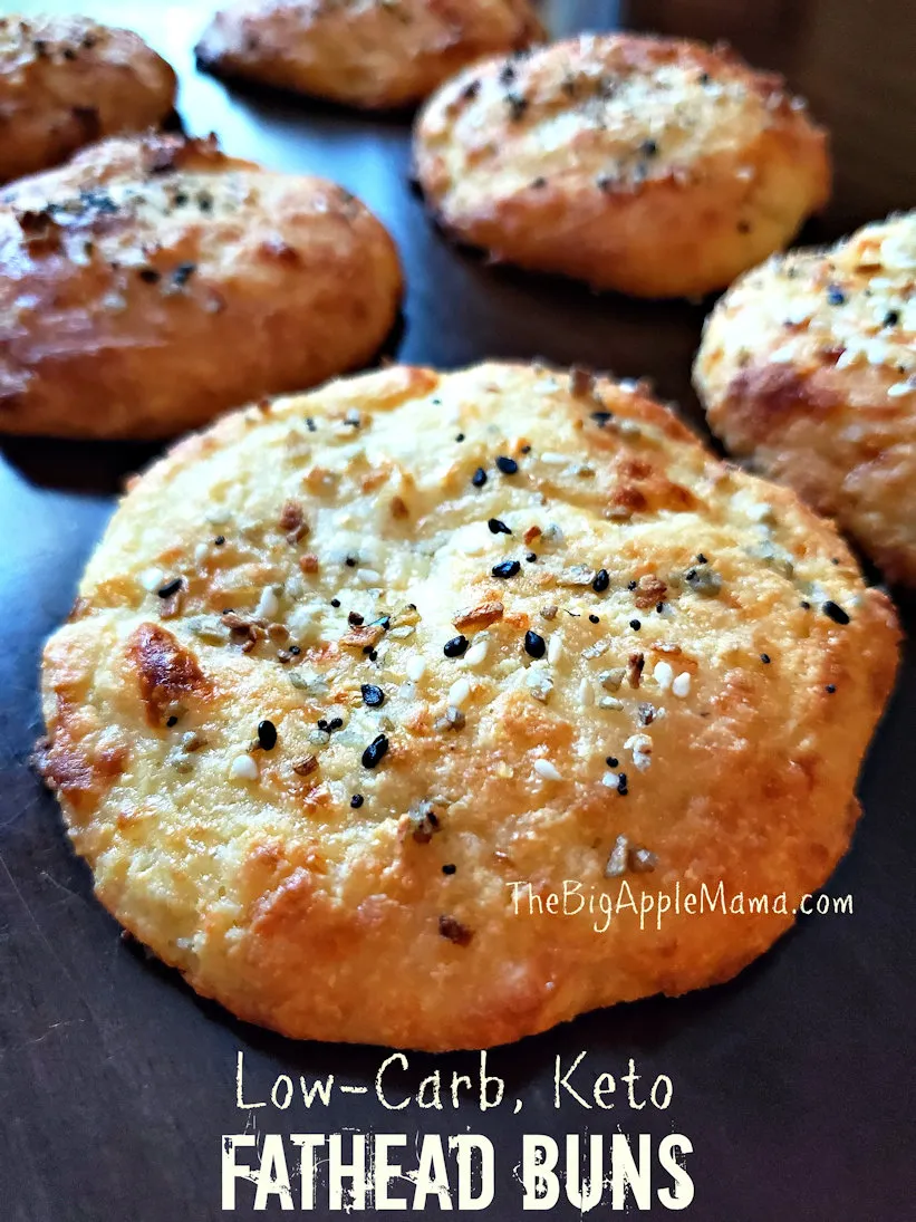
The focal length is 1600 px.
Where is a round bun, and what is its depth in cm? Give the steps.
Location: (460, 706)
Endpoints: (50, 743), (893, 664)
Size in pixels = sqrt((893 - 50)**2 + (743 - 664)**2) = 847 px
Actual size ~ 9.3 cm
Distance from the camera = focal length * actual size / size in pixels = 1600 * 9.3 / 847 = 17.6 cm
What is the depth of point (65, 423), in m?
0.213
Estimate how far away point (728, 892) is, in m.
0.168
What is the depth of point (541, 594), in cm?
18.3
